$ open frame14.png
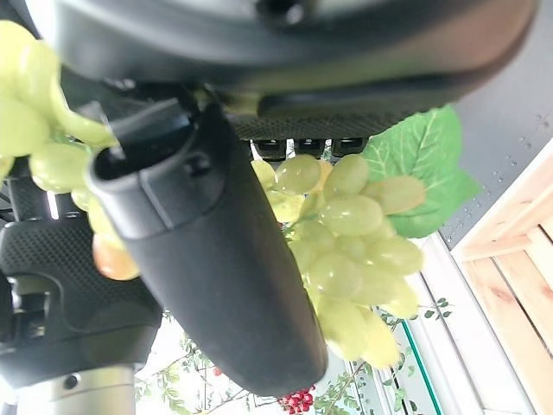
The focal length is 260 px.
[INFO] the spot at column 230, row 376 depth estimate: 0.077m
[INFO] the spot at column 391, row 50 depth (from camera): 0.041m
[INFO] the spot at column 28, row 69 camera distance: 0.093m
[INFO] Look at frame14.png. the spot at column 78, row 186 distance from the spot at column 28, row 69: 0.045m
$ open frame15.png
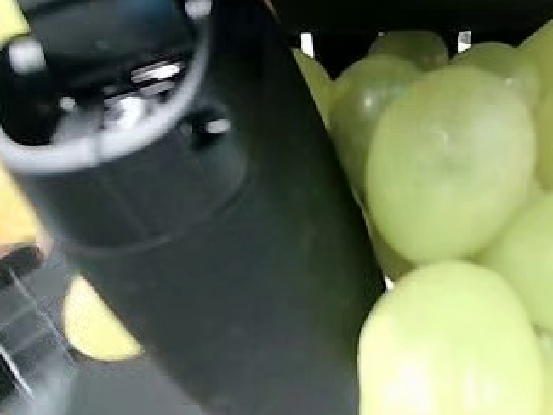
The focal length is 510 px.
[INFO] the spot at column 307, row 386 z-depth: 0.079m
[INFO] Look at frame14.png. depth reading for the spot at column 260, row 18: 0.038m
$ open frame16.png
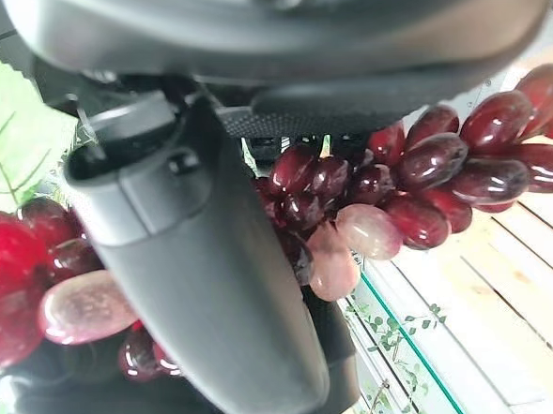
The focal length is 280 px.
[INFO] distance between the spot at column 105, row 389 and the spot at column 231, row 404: 0.065m
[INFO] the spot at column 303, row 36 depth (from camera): 0.045m
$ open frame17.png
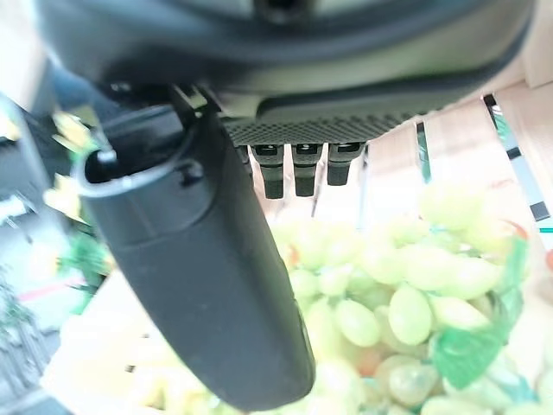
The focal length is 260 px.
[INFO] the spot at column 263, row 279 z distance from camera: 0.072m
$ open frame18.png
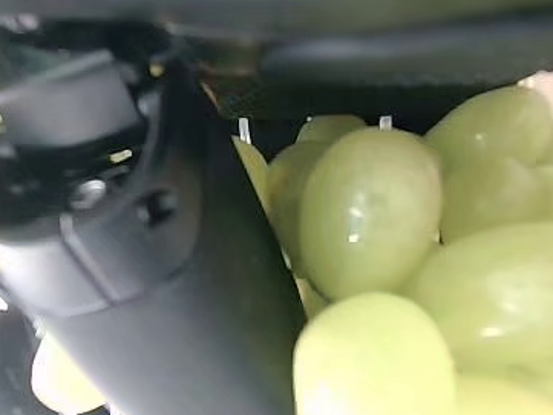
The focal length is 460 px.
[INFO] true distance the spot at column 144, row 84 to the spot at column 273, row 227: 0.034m
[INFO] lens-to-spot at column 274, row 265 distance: 0.073m
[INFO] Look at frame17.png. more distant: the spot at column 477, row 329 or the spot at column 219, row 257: The spot at column 477, row 329
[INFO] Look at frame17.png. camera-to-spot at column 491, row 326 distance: 0.125m
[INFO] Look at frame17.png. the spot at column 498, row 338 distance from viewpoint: 0.124m
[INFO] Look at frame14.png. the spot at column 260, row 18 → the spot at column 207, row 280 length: 0.051m
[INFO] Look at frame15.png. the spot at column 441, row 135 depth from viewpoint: 0.062m
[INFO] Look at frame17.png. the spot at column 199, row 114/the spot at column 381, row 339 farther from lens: The spot at column 381, row 339
